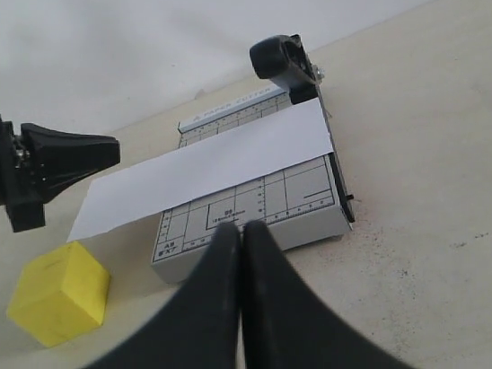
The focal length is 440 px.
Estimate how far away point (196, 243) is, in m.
0.392
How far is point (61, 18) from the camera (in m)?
0.660
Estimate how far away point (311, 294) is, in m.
0.082
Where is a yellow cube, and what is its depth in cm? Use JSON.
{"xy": [60, 294], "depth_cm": 39.0}
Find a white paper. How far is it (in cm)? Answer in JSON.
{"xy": [292, 136], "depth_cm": 45.0}
